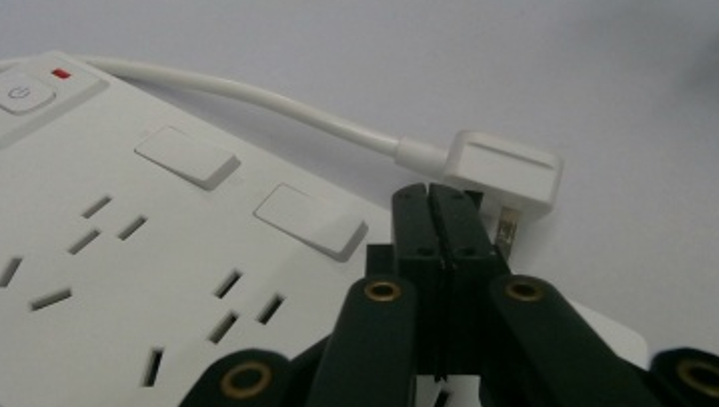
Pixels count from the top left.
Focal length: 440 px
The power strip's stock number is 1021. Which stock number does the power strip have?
Stock number 1021.
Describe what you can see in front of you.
A white power strip with switches and sockets lies on a plain pale surface, with a white plug and cable beside it and a dark gripper in the foreground.
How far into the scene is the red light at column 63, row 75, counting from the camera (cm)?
14.8
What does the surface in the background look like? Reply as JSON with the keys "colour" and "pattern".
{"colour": "pale grey", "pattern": "plain"}
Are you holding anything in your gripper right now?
The gripper's fingers look closed together right by the white plug, but I can't tell whether they are holding it.
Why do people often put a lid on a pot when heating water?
A lid keeps heat in, so the water boils sooner.
